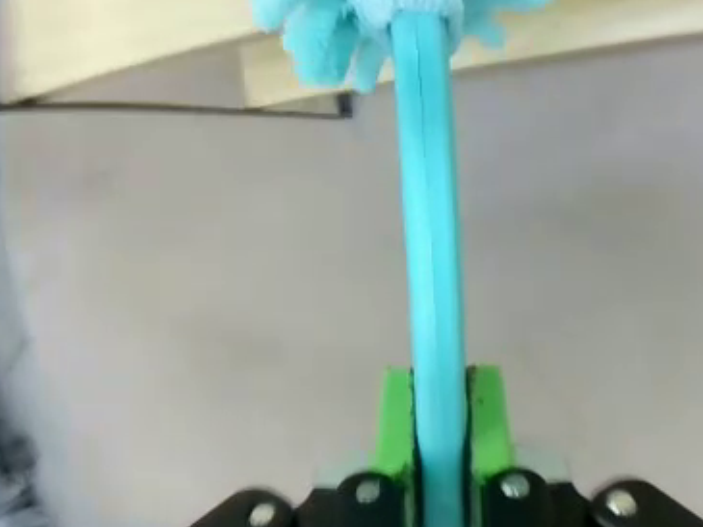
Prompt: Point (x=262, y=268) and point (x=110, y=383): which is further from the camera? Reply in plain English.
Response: point (x=110, y=383)

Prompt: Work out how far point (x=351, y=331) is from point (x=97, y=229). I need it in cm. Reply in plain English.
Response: Best guess: 29.5 cm.

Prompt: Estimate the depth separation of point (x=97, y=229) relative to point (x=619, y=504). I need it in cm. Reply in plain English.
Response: Around 59.6 cm deeper.

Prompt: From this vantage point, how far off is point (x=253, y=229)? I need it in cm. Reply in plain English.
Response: Roughly 61.3 cm from the viewpoint.

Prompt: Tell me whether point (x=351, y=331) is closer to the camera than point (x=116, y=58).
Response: No

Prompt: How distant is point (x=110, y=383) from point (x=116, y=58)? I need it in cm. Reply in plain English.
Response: Somewhere around 57.0 cm.

